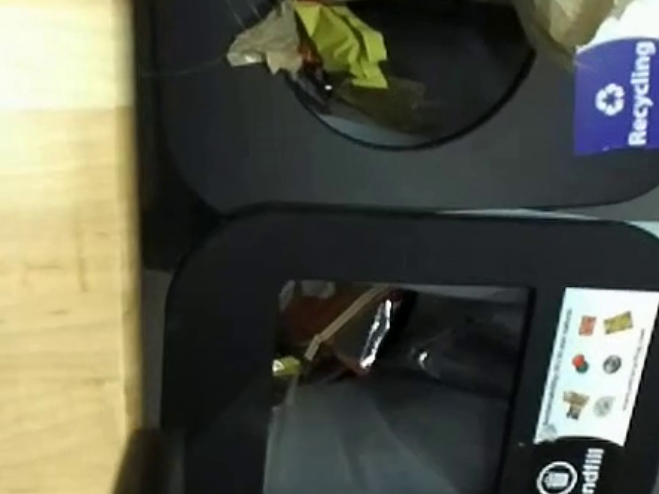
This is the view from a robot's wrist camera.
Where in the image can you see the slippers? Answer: The camera can't see the slippers from here.
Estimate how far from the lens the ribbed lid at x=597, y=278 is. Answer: I'd need a view that shows the ribbed lid, and this one doesn't.
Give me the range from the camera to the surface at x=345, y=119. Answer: Roughly 87.7 centimetres from the viewpoint.
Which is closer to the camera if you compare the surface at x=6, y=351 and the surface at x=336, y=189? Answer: The surface at x=6, y=351 is closest.
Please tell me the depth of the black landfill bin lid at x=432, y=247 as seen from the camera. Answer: Maybe 81.8 centimetres.
